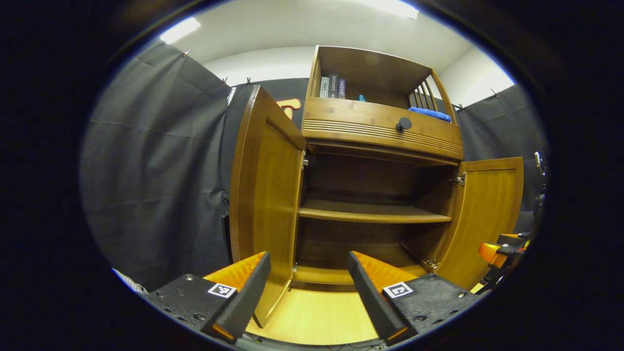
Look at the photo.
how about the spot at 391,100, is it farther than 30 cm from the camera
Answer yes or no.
Yes
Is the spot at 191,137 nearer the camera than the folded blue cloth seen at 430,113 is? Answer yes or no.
No
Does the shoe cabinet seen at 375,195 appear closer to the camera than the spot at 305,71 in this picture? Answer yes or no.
Yes
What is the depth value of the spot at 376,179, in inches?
27.6 in
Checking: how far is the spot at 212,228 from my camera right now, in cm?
79.1 cm
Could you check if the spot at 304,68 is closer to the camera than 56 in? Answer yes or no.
Yes
